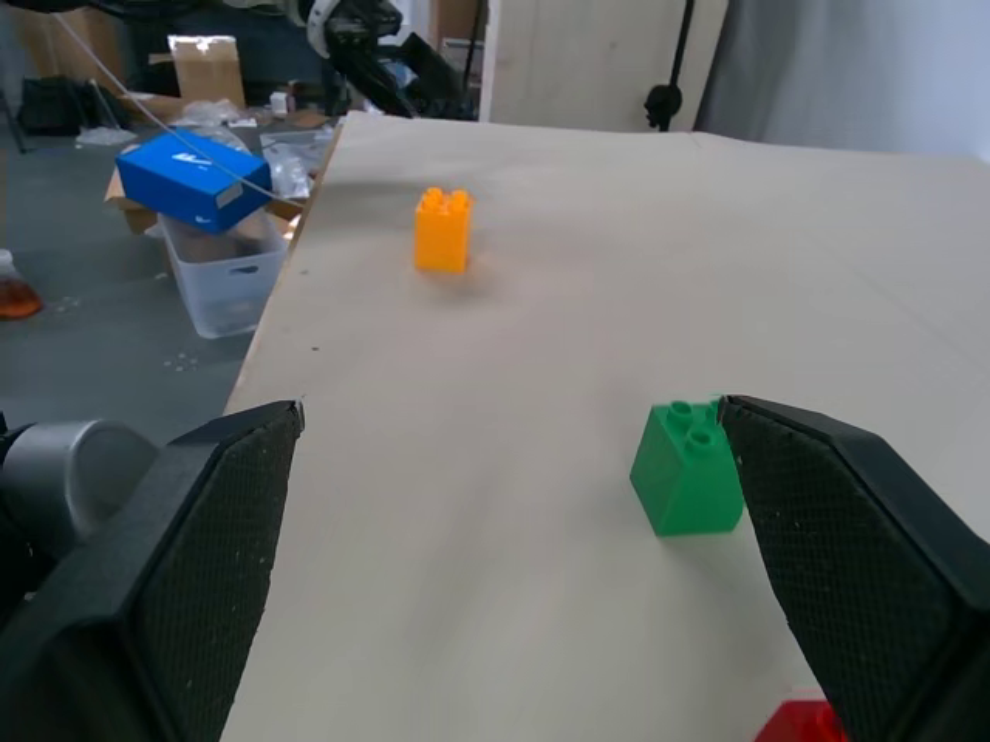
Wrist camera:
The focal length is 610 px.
[request] Consider two statements: the orange-yellow cube at column 441, row 215 is to the right of the green cube at column 686, row 479, and the orange-yellow cube at column 441, row 215 is to the left of the green cube at column 686, row 479. Which statement holds, the second claim or the first claim?
[reply] the second claim
[request] If you swept your eyes up from the bottom edge of the picture, which of the green cube at column 686, row 479 or the orange-yellow cube at column 441, row 215 would you come to first?
[reply] the green cube
[request] If a visual-servo error is the orange-yellow cube at column 441, row 215's pixel position minus the green cube at column 686, row 479's, does the x part of that error point left or right?
[reply] left
